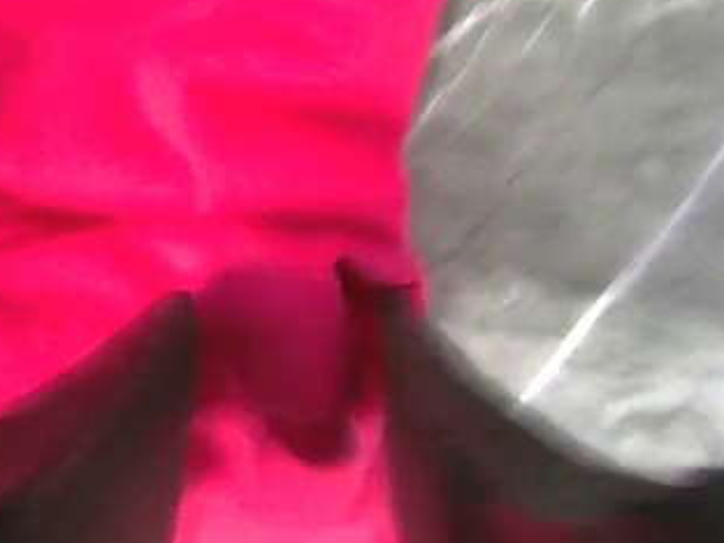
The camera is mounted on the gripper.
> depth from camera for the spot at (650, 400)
7.0 inches
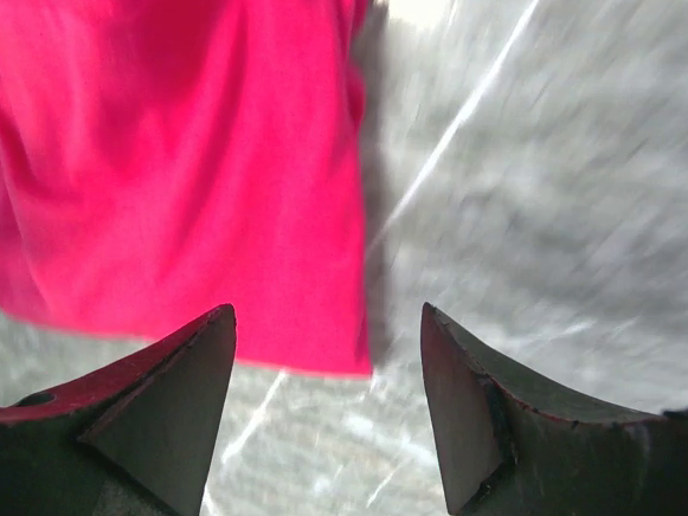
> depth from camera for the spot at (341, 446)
9.6 inches
